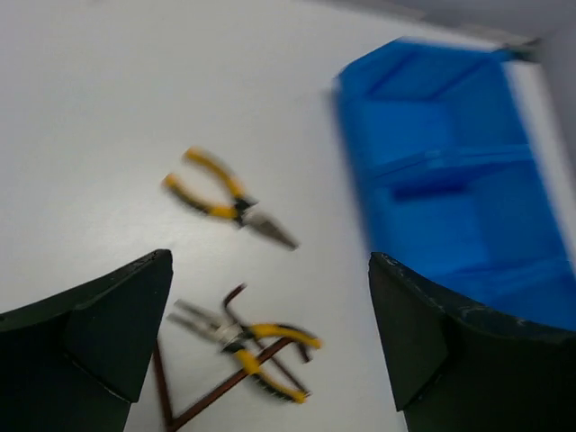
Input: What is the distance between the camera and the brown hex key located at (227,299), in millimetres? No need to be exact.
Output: 379
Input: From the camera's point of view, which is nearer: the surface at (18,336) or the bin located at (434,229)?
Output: surface at (18,336)
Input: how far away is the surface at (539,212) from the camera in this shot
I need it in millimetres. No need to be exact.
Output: 502
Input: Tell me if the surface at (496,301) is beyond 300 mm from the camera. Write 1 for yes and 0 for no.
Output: 1
